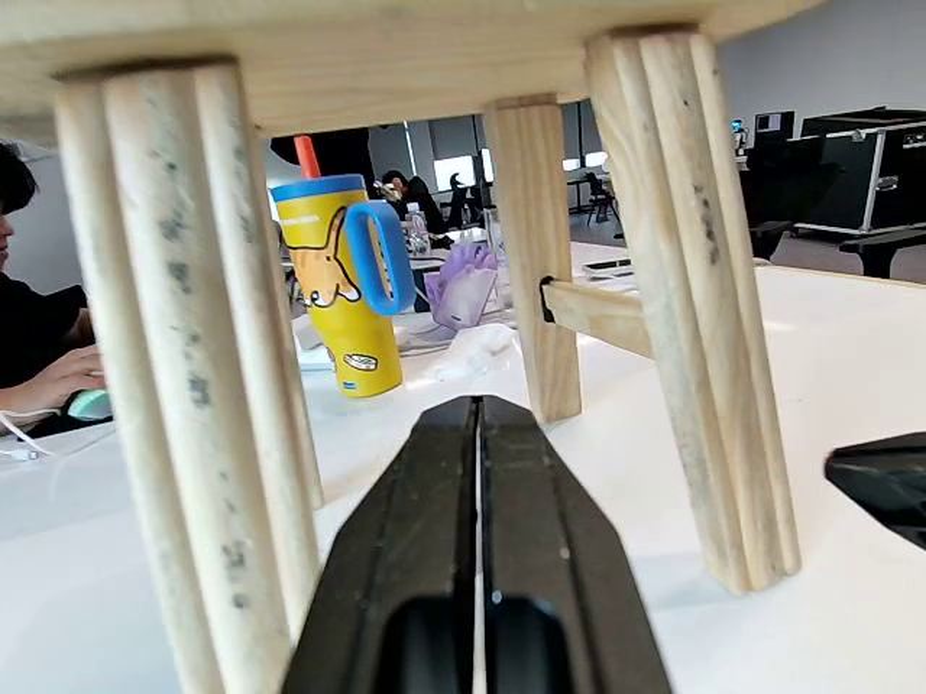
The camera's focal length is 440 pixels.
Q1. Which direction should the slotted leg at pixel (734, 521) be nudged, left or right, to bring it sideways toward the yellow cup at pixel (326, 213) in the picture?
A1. left

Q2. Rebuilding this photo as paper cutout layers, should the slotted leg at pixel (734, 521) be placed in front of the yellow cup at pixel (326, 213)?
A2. yes

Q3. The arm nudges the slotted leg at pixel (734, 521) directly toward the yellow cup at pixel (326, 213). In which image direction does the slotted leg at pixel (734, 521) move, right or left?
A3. left

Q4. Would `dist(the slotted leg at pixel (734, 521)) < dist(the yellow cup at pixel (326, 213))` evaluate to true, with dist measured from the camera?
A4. yes

